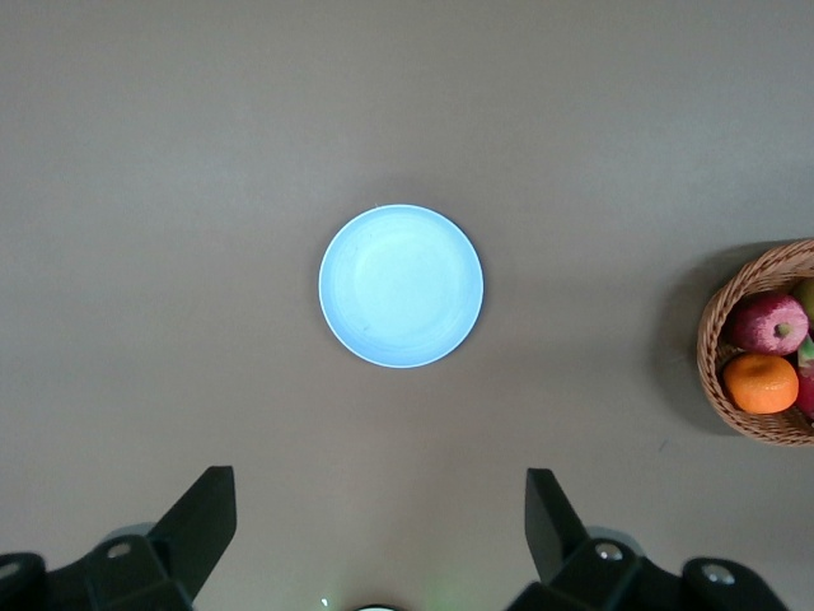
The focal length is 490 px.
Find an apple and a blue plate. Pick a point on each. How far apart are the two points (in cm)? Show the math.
Apple: at (766, 325), depth ≈ 53.4 cm
Blue plate: at (401, 287), depth ≈ 61.4 cm
Gap in the image plane ≈ 40.3 cm
Depth gap = 61.4 - 53.4 = 8.0 cm
Straight-line distance = √(gap in the image plane² + depth gap²) = √(40.3² + 8.0²) = 41.1 cm
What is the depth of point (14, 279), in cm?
62.9
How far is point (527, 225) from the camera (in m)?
0.604
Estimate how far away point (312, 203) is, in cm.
60.4
